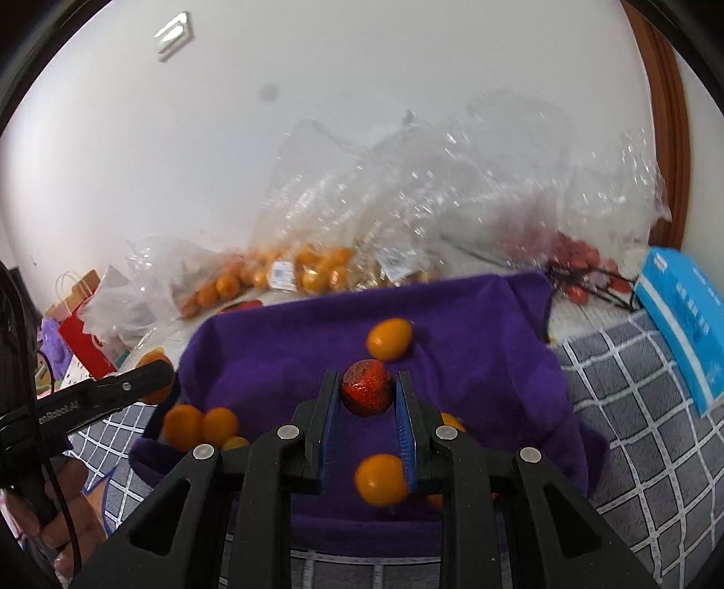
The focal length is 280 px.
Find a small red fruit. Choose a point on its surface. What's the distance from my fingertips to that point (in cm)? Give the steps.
Where the fingertips would meet: pixel (369, 386), depth: about 12.9 cm
Small red fruit: pixel (365, 381), depth: about 10.6 cm
Forward = object depth - fingertip depth = 10.6 - 12.9 = -2.3 cm
Right of the fingertips: about -0.2 cm
Down from the fingertips: about -0.8 cm
Distance = sqrt(forward^2 + right^2 + down^2) = sqrt((-2.3)^2 + (-0.2)^2 + (-0.8)^2) = 2.4 cm
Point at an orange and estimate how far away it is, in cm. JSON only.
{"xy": [380, 485], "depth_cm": 12.9}
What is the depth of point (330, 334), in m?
0.27
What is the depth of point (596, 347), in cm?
17.6
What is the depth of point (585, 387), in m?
0.16
